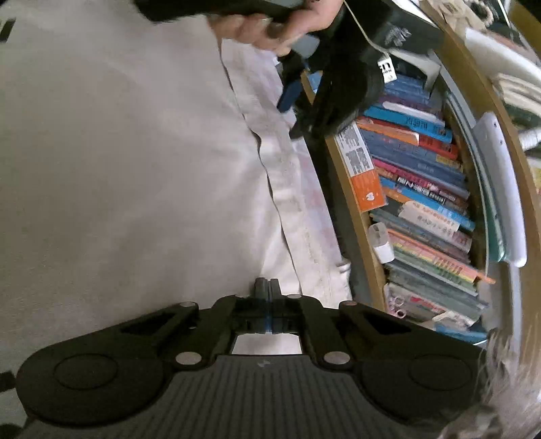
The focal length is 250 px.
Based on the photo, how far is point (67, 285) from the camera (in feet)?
0.239

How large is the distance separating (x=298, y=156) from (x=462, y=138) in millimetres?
275

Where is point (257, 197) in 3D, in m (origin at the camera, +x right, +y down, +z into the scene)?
(-0.002, -0.023, 0.203)

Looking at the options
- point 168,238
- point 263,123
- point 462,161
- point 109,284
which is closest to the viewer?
point 109,284

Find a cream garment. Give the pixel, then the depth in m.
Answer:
(135,169), 0.114 m

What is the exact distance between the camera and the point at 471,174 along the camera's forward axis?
28.4 cm

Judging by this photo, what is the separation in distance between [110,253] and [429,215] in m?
0.425

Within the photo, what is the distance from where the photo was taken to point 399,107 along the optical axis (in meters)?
0.352

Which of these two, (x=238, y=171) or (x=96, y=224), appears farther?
(x=238, y=171)

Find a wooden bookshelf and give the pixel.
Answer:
(422, 189)

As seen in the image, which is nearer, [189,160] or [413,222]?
[189,160]

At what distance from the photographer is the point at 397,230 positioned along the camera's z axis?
0.377m

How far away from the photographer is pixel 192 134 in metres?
0.158

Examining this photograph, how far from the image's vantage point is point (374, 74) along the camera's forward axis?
13.8cm

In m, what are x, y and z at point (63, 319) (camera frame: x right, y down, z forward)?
(-0.072, 0.035, 0.067)

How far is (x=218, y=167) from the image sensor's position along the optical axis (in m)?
0.172

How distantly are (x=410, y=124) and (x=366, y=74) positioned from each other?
0.946 feet

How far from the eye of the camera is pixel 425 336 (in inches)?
2.23

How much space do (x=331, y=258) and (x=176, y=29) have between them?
0.309 meters
